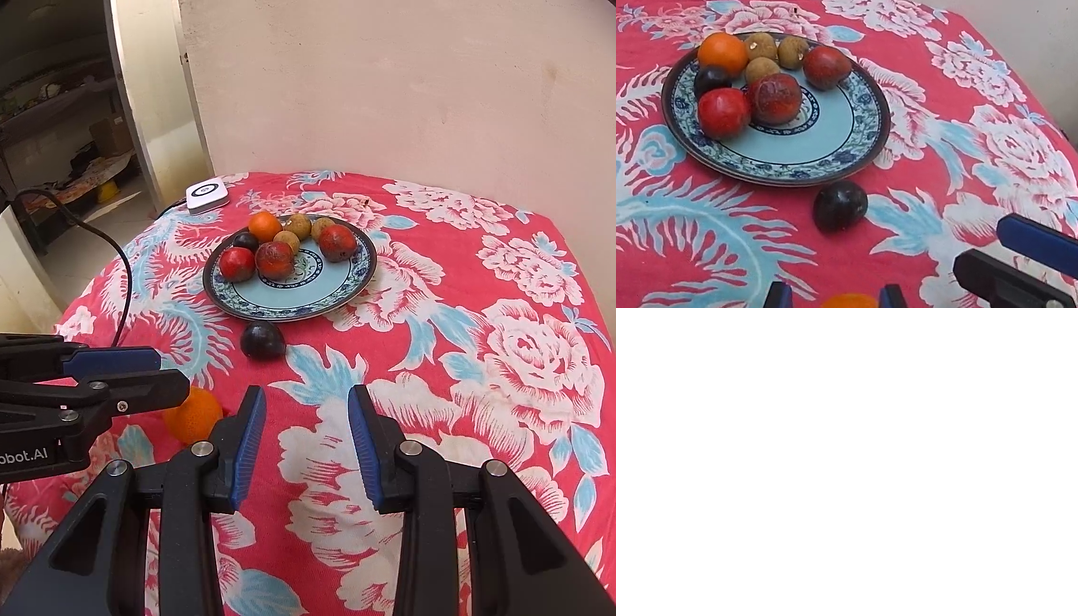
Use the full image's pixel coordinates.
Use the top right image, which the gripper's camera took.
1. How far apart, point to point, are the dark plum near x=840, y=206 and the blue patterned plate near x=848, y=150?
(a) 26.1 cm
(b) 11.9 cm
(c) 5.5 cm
c
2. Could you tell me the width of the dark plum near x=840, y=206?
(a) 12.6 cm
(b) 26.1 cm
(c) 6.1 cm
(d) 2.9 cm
d
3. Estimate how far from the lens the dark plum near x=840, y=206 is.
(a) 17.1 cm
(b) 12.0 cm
a
